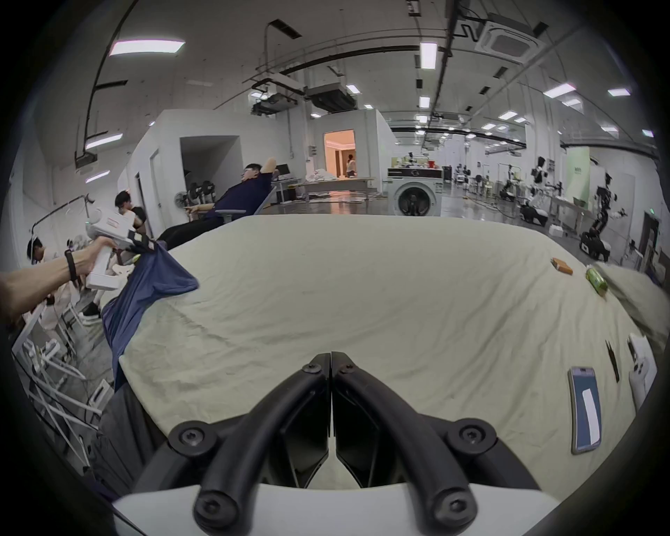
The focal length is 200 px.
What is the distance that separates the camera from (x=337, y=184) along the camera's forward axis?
2.085 meters

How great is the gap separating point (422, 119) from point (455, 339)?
911.4cm

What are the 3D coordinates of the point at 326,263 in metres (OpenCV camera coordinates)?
(-0.024, -0.013, 0.556)

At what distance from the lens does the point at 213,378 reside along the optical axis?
24.2 cm

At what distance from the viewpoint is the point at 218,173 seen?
5.231 metres

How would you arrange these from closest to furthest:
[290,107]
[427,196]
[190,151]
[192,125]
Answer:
[427,196], [192,125], [190,151], [290,107]

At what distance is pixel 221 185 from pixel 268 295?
6.684 meters

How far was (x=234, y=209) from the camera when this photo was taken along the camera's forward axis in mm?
1365

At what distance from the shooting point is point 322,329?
332 mm

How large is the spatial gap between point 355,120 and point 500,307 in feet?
24.461

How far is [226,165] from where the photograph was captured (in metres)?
4.995

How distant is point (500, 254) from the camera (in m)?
0.507

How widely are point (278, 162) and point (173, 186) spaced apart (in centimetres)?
377.7

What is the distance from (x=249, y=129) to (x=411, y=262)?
21.436 feet

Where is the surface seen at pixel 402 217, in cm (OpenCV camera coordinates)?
(34.8, -26.5, 97.4)

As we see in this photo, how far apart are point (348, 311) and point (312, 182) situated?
7.024 ft

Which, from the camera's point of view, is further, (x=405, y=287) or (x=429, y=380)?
(x=405, y=287)

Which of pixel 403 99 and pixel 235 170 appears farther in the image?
pixel 403 99

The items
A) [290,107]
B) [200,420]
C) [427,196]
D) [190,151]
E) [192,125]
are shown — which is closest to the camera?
[200,420]

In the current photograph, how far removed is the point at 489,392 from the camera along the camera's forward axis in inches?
6.96

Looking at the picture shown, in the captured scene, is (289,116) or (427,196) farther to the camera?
(289,116)

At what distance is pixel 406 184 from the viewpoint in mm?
1863

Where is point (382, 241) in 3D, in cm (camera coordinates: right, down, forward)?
(16.7, -9.4, 67.7)
